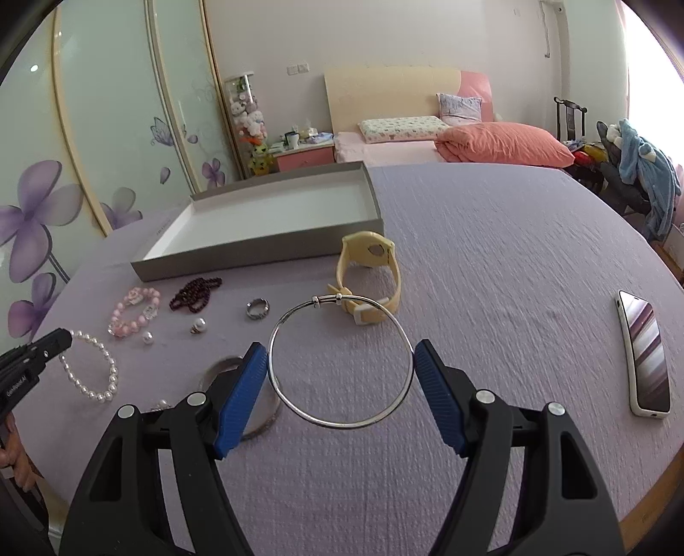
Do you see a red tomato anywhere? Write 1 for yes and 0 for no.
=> 0
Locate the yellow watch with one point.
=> 372,274
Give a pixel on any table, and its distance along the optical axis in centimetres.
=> 513,257, 23.2 centimeters
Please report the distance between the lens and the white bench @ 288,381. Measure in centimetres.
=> I can't answer that: there isn't a white bench in the photo.
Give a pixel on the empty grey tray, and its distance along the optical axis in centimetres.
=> 265,248, 26.1 centimeters
